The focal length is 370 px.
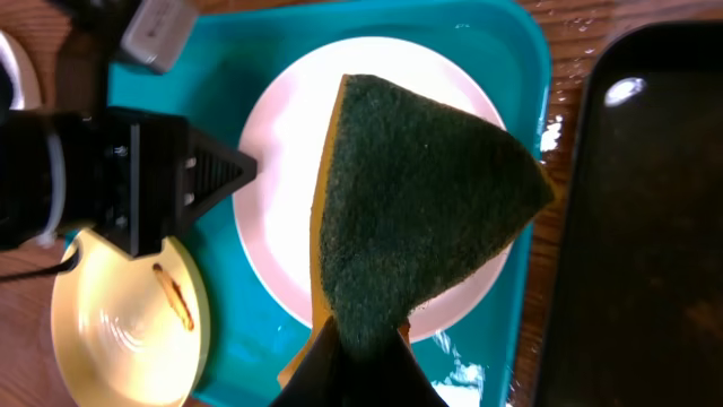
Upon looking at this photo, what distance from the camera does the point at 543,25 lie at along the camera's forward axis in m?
0.196

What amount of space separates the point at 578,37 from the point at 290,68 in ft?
0.570

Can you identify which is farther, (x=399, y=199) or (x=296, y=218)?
(x=296, y=218)

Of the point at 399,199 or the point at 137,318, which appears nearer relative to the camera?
the point at 399,199

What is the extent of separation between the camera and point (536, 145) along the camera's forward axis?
19.3 cm

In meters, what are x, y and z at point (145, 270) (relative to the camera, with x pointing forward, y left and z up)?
(0.335, 0.196, -0.063)

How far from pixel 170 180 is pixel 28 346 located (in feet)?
1.450

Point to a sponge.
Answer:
(418, 204)

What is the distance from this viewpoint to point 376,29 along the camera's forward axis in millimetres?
231

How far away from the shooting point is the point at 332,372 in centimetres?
6.8

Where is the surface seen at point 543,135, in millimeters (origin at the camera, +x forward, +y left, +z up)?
(197, -101, 36)

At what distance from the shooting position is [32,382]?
0.438m

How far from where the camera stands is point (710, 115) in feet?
0.553

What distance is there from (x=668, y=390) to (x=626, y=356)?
2.3 cm

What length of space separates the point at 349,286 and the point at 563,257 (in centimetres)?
16.3

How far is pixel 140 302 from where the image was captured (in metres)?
0.341

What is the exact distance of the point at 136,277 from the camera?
0.341 meters

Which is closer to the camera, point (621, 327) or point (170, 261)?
point (621, 327)
